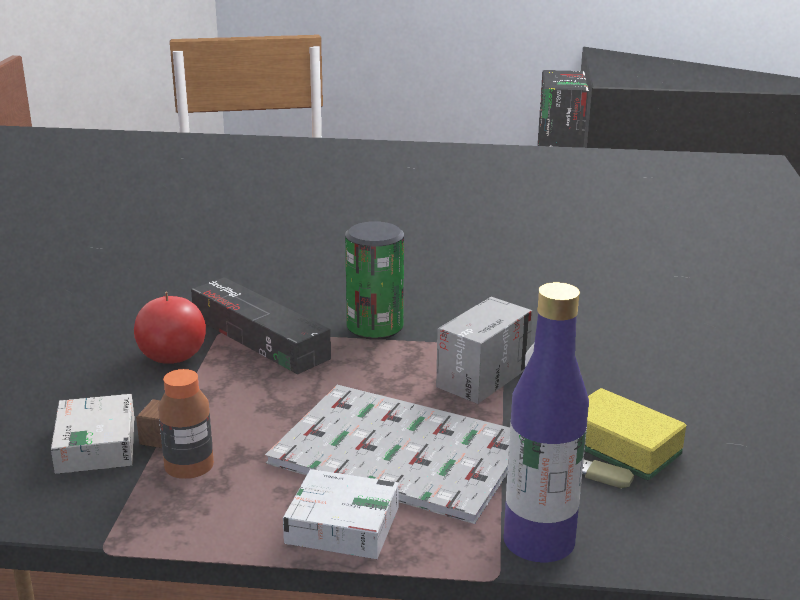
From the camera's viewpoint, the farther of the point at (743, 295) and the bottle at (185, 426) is the point at (743, 295).
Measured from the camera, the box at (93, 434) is 97.4 centimeters away.
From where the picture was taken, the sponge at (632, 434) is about 96.9 centimeters away.
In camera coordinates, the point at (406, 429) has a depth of 101.7 centimeters.
